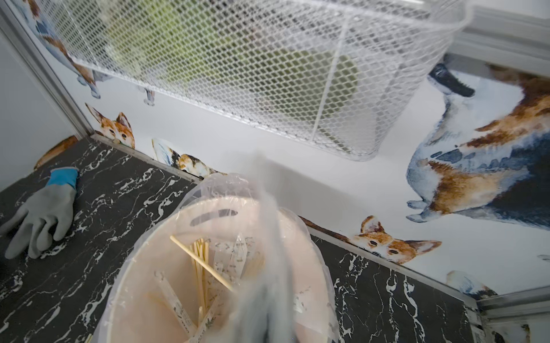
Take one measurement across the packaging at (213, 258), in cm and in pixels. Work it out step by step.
True size: about 19.7 cm
Endpoints: (127, 258), (322, 258)
Apparent size = 322 - 127 = 195 px
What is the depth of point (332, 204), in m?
0.443
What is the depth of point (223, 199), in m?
0.243
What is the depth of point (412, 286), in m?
0.436
